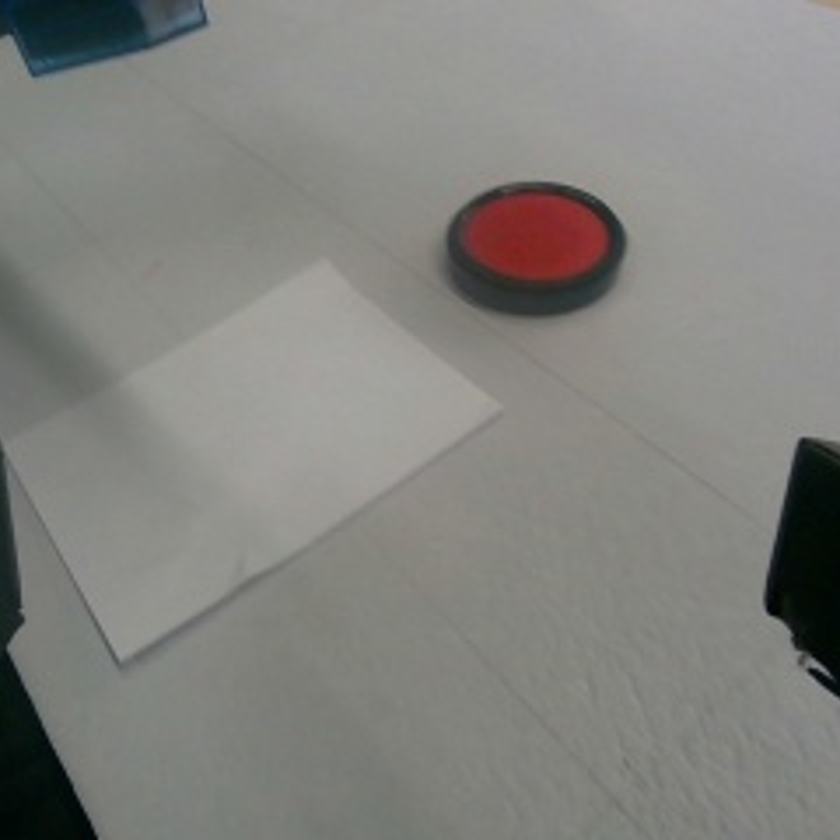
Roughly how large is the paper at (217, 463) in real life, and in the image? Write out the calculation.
Physical size ≈ 14.7 cm
Opposite edges: (60, 554), (425, 346)
Size in pixels = √((425 - 60)² + (554 - 346)²) = 420 px
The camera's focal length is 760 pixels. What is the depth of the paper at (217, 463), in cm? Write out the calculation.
Distance from the camera = focal length · physical size / size in pixels = 760 · 14.7 / 420 = 26.6 cm
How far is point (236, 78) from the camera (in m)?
0.430
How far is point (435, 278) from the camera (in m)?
0.308
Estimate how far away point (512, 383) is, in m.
0.270
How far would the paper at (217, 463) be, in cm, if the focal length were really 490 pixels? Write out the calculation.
Distance from the camera = focal length · physical size / size in pixels = 490 · 14.7 / 420 = 17.1 cm
